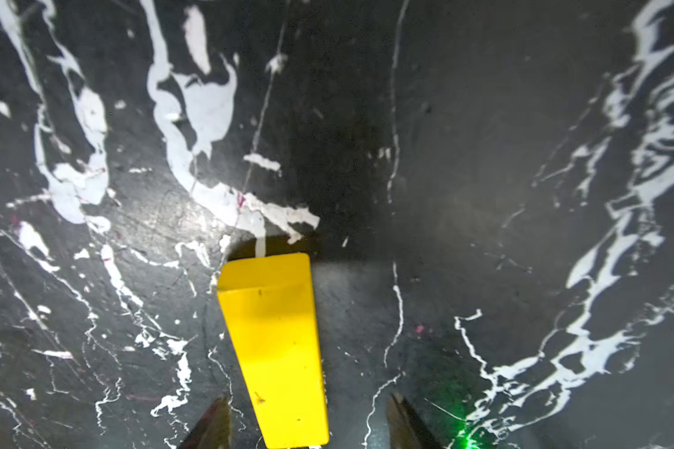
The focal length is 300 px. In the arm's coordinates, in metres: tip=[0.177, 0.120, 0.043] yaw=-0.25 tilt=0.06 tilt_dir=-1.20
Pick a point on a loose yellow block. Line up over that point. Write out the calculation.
Loose yellow block: pixel (274, 340)
Where the gripper would land: (312, 364)
Gap right in the picture ≈ -0.013 m
Gap up in the picture ≈ 0.012 m
Picture right, in the arm's axes = (cos(yaw), sin(yaw)) = (cos(-0.25), sin(-0.25)) = (0.969, -0.247)
Picture up, in the arm's axes = (-sin(yaw), cos(yaw)) = (0.247, 0.969)
Move = gap right × picture right + gap up × picture up = -0.013 × (0.969, -0.247) + 0.012 × (0.247, 0.969) = (-0.010, 0.015) m
Goal = tip + move = (0.177, 0.120) + (-0.010, 0.015) = (0.167, 0.135) m
Length of the move = √((-0.010)² + 0.015²) = 0.018 m
Already lined up (within 0.02 m)? 0.018 < 0.02, so yes
